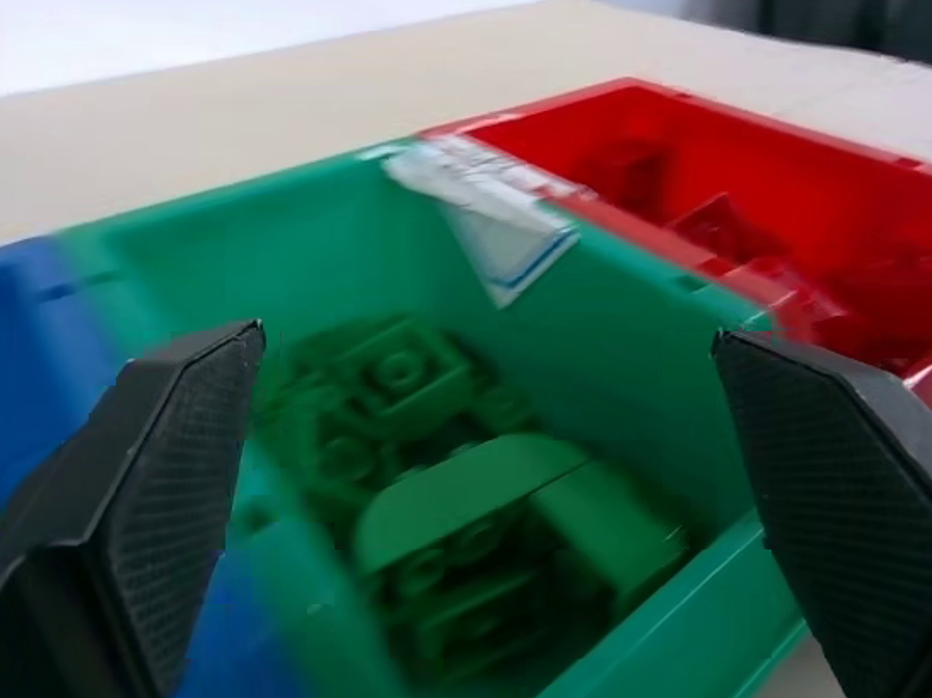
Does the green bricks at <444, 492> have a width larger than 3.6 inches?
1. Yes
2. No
2

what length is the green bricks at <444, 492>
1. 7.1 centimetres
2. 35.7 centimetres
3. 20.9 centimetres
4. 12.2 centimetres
1

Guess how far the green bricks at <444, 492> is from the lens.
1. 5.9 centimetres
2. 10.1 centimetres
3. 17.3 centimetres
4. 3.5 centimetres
3

